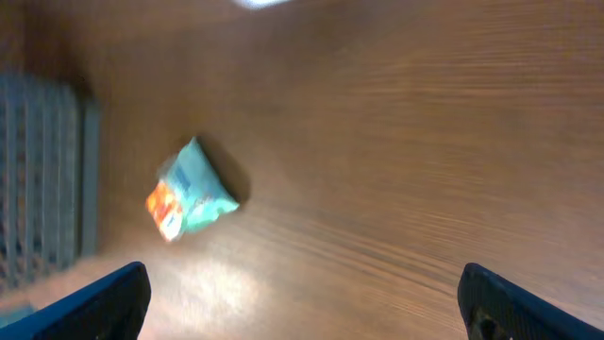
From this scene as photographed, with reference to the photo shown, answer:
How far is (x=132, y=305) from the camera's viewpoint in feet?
0.286

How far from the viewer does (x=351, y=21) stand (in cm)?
31.2

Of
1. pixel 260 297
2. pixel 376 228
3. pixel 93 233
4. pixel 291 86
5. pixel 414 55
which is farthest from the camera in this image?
pixel 93 233

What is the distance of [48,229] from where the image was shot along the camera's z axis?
1.728 feet

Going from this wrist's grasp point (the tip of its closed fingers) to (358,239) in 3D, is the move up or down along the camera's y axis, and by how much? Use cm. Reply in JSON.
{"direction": "down", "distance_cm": 3.7}

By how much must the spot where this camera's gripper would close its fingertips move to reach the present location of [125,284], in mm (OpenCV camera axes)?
(-48, -3, -11)

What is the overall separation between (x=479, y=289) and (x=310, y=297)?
0.941 ft

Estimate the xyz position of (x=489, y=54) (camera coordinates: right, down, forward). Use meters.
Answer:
(0.156, -0.094, 0.249)

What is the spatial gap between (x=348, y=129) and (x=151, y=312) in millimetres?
454

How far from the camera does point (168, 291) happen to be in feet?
1.591

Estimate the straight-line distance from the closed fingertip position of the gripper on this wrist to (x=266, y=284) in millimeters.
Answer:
306

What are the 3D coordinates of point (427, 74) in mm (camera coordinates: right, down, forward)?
(115, -85, 274)

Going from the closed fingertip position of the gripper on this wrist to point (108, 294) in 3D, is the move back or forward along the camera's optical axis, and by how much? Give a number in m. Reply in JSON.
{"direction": "back", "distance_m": 0.018}

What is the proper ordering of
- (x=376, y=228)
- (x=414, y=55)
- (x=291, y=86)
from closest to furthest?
1. (x=414, y=55)
2. (x=376, y=228)
3. (x=291, y=86)

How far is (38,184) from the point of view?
50.8 centimetres

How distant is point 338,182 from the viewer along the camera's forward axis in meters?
0.324

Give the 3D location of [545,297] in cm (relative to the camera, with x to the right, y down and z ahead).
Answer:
(18.9, 9.8, 23.3)

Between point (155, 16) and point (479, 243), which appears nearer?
point (479, 243)

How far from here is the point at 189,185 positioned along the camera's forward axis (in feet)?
1.272

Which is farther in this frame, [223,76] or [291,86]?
[223,76]

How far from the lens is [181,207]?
388mm

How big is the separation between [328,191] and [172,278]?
1.023ft

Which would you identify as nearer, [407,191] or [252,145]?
[407,191]

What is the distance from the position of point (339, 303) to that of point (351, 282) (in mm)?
29

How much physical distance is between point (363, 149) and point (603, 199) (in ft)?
0.595

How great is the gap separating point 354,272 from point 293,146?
151 millimetres

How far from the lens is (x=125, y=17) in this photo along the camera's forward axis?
53.2cm
